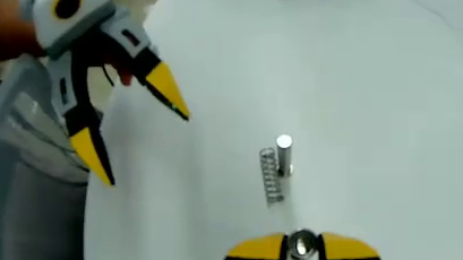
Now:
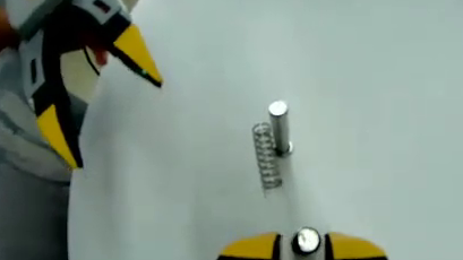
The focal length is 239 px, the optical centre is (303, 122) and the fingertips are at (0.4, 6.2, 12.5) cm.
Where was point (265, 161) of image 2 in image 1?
[270, 180]
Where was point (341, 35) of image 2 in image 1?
[341, 67]
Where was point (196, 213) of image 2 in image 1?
[208, 221]
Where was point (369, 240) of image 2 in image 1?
[363, 240]
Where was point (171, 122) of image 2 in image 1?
[188, 139]
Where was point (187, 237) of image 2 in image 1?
[199, 242]
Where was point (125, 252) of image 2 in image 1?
[139, 254]
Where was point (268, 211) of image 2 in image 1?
[272, 221]
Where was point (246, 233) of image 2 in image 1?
[252, 234]
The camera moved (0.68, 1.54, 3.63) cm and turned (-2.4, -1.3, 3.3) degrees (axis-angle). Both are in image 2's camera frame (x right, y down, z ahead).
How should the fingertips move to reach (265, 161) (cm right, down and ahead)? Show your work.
In image 1: (270, 180)
Lens distortion: small
Corrected for the turn = (270, 180) rotated by (2.4, 1.3, -3.3) degrees = (279, 171)
Parallax in x = 279 - 265 = 14 px
Pixels from centre = 279 - 303 = -24 px
Depth = (focal length × move right - pixels from centre × move ahead) / parallax = (239 × 0.68 - (-24) × 3.63) / 14 = (162.52 - (-87.12)) / 14 = 249.64 / 14 = 17.8 cm
Right of the camera = (x - centre x) × depth / focal length = (265 - 303) × 17.8 / 239 = -2.8 cm
Down from the camera = (y - centre y) × depth / focal length = (161 - 122) × 17.8 / 239 = 2.9 cm
From the fingertips = (right, down, depth) - fingertips = (-2.8, 2.9, 17.8) - (0.4, 6.2, 12.5) = (-3.2, -3.3, 5.3) cm
If I closed now, would that point be between the fingertips? no
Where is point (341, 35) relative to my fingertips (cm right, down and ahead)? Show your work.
In image 1: (341, 67)
Lens distortion: too large to triangulate
Estimated depth ≈ 28.2 cm
Right of the camera ≈ 4.7 cm
Down from the camera ≈ -10.9 cm
From the fingertips = (right, down, depth) - fingertips = (4.7, -10.9, 28.2) - (0.4, 6.2, 12.5) = (4.3, -17.1, 15.7) cm
If I closed now, would that point be between the fingertips? no
